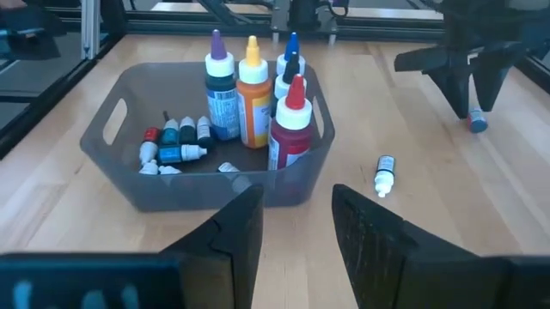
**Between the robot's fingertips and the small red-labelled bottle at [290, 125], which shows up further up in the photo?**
The small red-labelled bottle at [290, 125] is further up in the photo.

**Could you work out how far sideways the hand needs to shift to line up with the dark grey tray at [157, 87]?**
I'd say 5.4 in left.

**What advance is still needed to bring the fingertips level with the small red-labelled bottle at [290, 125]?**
4.3 in or so.

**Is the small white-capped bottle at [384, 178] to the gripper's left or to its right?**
right

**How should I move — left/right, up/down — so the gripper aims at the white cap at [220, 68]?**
Move the gripper 2.4 in left and 1.6 in up.

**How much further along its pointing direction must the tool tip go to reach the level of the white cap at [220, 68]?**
6.8 in from the fingertips.

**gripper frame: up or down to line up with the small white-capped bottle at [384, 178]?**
In the gripper frame, the vertical direction toward the small white-capped bottle at [384, 178] is down.

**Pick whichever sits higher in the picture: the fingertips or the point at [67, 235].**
The fingertips are higher in the picture.

